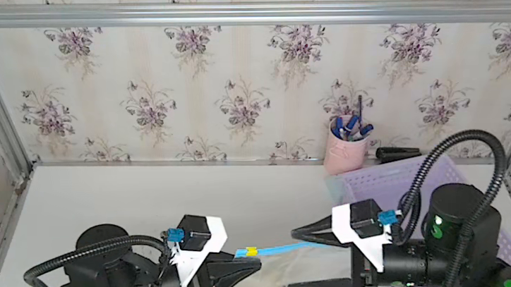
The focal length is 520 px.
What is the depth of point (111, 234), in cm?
55.7
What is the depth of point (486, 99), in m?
1.158
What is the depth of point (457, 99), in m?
1.158
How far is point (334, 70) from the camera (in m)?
1.104
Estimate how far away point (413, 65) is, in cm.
109.7
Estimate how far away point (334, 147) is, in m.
1.144
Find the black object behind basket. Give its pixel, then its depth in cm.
(385, 154), 124.4 cm
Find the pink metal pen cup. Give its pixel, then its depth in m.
(340, 155), 1.150 m
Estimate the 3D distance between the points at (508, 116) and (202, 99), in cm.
70.4
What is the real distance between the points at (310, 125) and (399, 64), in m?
0.231
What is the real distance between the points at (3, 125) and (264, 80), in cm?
58.4
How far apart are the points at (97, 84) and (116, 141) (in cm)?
15.1
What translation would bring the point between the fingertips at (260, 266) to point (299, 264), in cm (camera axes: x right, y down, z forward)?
5.4, 0.1, 3.9
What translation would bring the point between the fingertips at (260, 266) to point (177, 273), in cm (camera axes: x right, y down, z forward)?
-9.8, 0.2, -4.9
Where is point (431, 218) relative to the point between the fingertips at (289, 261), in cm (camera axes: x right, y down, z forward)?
14.4, -5.3, -8.2
